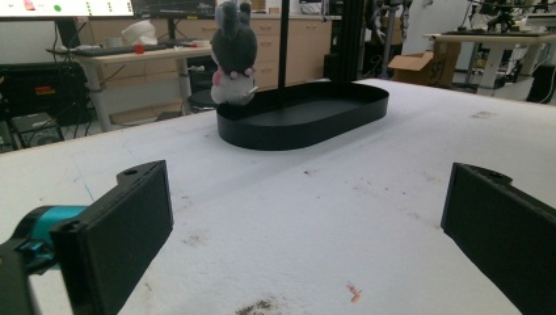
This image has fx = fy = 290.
- depth of the spot at pixel (422, 24) relative to the spot at pixel (231, 130), how much more
I need it in cm. Round it. Answer in a sentence.
- The extra depth of the spot at pixel (422, 24) over the spot at pixel (231, 130) is 305 cm.
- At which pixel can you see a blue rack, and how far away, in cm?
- The camera can't see the blue rack from here.
- Judging from the image, how far is the spot at pixel (13, 49) from the spot at pixel (45, 59), in cm? Round it. Answer in a sentence.
- The spot at pixel (45, 59) lies at a distance from the spot at pixel (13, 49) of about 18 cm.
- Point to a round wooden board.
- I don't see any round wooden board in this image.
